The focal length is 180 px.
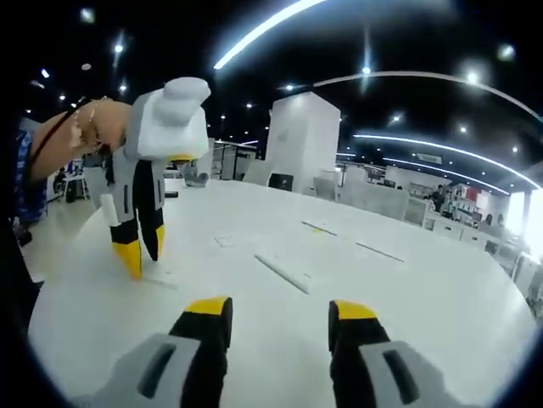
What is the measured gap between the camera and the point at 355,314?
0.078m

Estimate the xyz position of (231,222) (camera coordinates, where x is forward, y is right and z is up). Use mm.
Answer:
(397, -103, -18)

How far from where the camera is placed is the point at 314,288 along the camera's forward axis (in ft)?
0.640

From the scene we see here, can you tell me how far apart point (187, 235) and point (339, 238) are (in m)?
0.307

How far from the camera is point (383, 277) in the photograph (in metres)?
0.219

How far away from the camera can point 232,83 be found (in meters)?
2.720

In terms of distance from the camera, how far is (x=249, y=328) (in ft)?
0.426

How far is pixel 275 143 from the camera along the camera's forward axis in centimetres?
297.9

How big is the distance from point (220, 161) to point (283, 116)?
2.431 metres

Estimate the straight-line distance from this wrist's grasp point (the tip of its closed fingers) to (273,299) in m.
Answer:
0.057

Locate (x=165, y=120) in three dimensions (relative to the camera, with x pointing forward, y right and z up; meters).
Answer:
(0.095, -0.078, 0.066)

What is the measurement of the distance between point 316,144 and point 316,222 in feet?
8.676

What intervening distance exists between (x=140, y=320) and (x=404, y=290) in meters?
0.308

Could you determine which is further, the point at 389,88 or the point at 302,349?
the point at 389,88

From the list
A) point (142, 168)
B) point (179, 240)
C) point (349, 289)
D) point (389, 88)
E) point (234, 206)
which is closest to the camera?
point (142, 168)

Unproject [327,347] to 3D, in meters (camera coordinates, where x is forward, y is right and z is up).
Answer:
(0.114, 0.041, -0.109)

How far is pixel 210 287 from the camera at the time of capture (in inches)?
6.89

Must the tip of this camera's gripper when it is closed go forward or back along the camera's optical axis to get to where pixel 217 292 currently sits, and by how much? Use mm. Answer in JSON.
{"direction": "forward", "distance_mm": 42}

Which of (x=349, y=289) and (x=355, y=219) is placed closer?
(x=349, y=289)

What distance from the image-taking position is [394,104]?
8.101 ft

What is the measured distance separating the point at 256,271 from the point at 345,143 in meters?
5.357

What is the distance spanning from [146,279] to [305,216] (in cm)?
43.8

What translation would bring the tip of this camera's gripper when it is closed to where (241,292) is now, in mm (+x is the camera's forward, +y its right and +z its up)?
(49, -49, -29)

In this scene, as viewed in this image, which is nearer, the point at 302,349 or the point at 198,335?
the point at 198,335

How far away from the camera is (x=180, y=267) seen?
0.199 meters

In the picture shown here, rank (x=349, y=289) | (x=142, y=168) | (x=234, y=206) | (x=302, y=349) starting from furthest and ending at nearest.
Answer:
(x=234, y=206) > (x=349, y=289) > (x=142, y=168) > (x=302, y=349)

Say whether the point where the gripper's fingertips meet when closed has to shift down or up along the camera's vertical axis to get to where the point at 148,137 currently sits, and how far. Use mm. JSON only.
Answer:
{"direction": "up", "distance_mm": 109}
